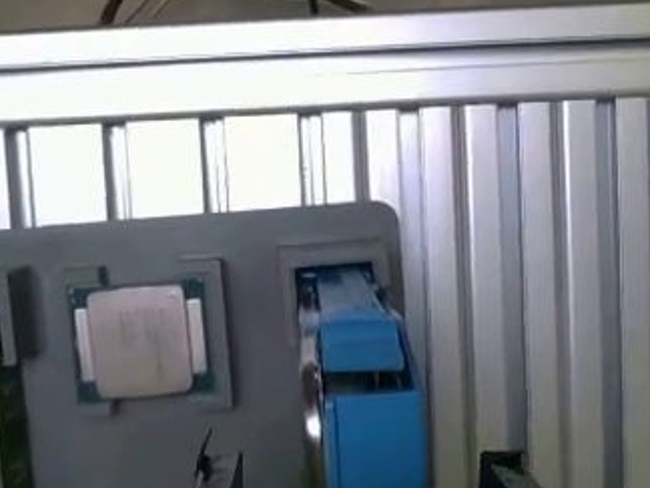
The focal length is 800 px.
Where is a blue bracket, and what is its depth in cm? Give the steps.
Location: (376, 414)
Opposite edges: (325, 396), (421, 384)
Size in the image = sqrt((421 - 325)^2 + (396 - 384)^2) = 97 px
Real size: about 2.1 cm
Depth = focal length * real size / size in the image = 800 * 2.1 / 97 = 17.3 cm
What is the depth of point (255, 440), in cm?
31.9
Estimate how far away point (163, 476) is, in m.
0.319
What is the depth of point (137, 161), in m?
0.320
